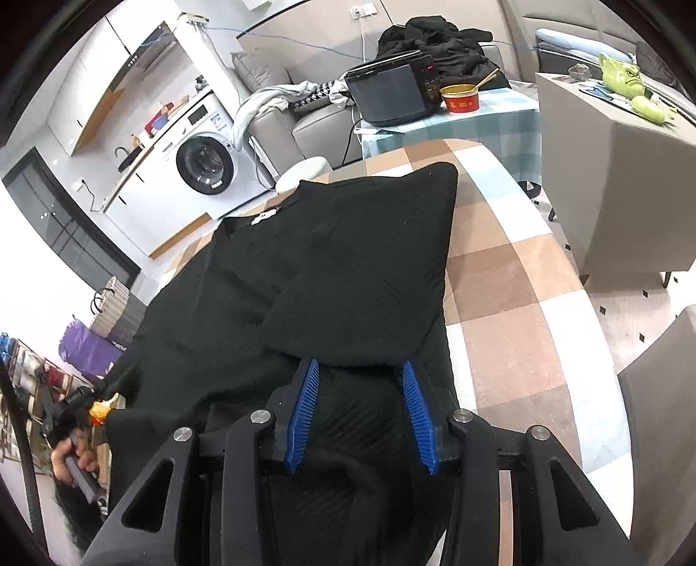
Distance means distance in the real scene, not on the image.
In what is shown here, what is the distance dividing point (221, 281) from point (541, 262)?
378 millimetres

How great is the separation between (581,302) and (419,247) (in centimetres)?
14.3

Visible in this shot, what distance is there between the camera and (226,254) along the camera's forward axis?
1.254 feet

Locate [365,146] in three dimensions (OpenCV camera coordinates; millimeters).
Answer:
(18, -460, 705)

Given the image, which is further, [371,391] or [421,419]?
[371,391]

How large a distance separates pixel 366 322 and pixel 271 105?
1.446 metres

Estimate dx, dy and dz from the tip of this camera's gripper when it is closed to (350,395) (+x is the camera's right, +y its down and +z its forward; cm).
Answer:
(-0.7, 2.8, 4.4)

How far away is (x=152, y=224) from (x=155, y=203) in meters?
0.292

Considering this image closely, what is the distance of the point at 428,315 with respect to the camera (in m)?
0.183

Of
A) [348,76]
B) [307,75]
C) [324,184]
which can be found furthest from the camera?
[307,75]

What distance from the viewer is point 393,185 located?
285 millimetres

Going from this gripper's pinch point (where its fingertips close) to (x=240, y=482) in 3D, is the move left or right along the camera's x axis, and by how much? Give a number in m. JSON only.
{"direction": "left", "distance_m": 0.030}

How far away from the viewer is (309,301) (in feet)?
0.770

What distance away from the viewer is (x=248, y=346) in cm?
24.0

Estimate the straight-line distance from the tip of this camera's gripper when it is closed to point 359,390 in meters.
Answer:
0.051

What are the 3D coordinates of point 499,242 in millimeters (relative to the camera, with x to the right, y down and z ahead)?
(126, -52, 212)

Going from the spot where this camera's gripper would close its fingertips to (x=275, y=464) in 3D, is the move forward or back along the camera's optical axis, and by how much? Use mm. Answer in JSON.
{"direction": "back", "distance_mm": 67}

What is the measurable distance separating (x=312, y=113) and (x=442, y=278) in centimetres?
148.9

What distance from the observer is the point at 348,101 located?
3.412 ft

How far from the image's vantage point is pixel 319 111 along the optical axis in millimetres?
1196

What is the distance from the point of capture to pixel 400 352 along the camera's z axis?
0.173 metres

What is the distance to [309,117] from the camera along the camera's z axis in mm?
1209

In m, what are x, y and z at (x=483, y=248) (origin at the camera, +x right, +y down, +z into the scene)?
(0.110, -0.045, 0.215)

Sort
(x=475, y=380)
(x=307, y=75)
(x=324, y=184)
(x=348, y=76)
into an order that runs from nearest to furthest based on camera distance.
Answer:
(x=475, y=380) → (x=324, y=184) → (x=348, y=76) → (x=307, y=75)

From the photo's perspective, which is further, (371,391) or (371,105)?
(371,105)

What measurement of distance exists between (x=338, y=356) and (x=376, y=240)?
11.5 centimetres
